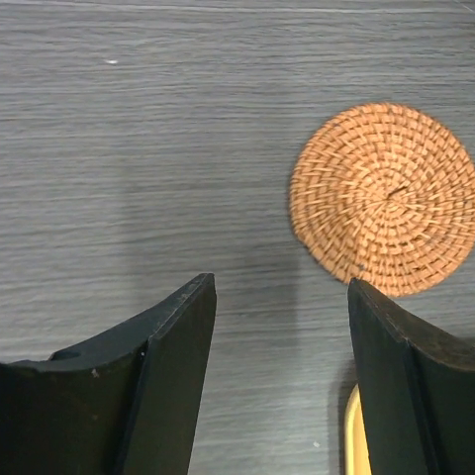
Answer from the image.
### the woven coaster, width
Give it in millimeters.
97

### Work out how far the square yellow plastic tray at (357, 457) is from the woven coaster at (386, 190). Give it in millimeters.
130

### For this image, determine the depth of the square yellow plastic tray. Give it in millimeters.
183

